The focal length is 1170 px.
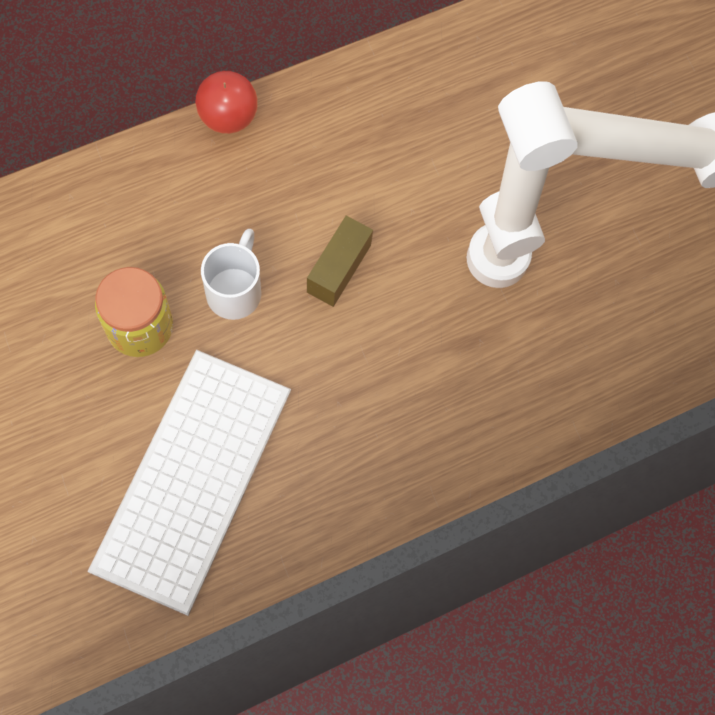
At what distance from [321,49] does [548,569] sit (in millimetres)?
1106

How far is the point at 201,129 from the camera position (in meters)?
1.584

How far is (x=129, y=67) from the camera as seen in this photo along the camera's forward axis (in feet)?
7.582

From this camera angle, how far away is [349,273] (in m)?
1.499

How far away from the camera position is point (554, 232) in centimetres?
156.2

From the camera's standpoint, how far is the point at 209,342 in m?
1.492

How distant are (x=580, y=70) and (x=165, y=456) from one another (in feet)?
2.574

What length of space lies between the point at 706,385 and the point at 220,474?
62.8 centimetres

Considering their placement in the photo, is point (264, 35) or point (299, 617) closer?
point (299, 617)

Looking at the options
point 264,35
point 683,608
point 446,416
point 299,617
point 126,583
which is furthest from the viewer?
point 264,35

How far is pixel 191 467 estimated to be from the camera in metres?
1.427

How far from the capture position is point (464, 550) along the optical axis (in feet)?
3.231

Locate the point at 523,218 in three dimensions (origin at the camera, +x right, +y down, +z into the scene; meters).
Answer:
(0.192, -0.161, 1.363)

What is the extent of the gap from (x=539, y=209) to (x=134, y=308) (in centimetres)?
55.8

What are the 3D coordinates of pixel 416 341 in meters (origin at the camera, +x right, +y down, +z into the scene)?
(0.076, -0.021, 1.506)

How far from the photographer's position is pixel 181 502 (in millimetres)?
1413

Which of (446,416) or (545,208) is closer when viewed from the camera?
(446,416)
